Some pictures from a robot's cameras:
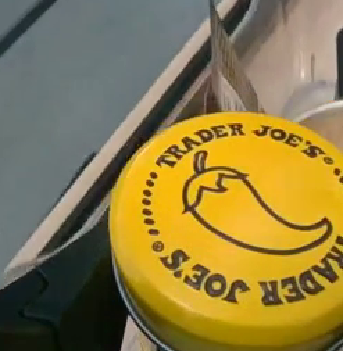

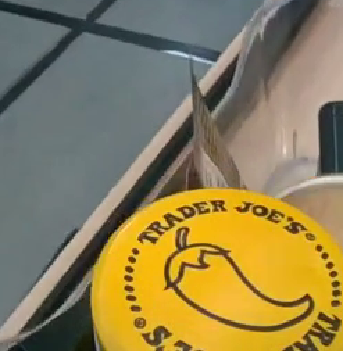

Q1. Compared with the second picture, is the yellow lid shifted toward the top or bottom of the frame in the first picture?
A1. Top.

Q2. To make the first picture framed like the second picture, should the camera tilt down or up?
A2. Up.

